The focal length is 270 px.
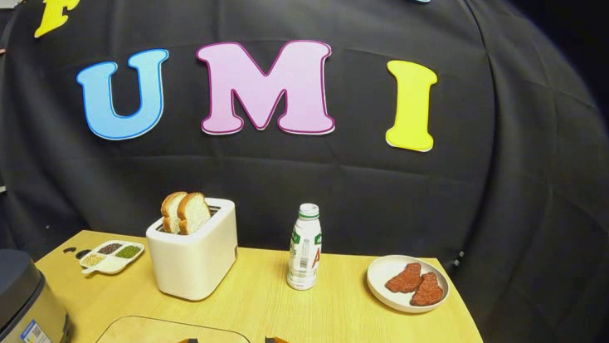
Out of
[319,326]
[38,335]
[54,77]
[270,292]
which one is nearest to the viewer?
[38,335]

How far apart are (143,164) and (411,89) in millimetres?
909

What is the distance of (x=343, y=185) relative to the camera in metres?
0.825

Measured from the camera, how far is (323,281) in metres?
0.589

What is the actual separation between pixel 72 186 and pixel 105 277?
1.398ft

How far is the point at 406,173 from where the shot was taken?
0.836m

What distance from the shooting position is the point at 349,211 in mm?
843

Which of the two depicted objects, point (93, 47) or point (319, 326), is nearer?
point (319, 326)

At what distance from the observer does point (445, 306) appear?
0.482 m

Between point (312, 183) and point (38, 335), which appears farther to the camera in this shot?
point (312, 183)

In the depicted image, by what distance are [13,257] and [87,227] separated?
0.604 meters

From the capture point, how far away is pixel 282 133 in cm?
78.1

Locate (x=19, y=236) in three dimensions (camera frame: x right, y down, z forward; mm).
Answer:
(-1045, 209, 534)

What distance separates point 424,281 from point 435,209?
0.382 metres

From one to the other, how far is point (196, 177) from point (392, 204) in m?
0.640

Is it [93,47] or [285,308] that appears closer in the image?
[285,308]

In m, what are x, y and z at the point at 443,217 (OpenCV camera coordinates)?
(0.523, 0.150, 0.877)

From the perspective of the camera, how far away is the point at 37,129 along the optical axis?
53.8cm

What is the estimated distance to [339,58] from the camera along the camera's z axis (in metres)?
0.754

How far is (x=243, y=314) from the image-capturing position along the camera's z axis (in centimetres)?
43.8

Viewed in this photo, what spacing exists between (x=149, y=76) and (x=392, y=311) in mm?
963

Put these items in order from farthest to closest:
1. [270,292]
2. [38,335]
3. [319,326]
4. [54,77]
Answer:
[54,77] > [270,292] > [319,326] > [38,335]

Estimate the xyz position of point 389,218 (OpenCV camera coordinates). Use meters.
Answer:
(0.293, 0.160, 0.860)
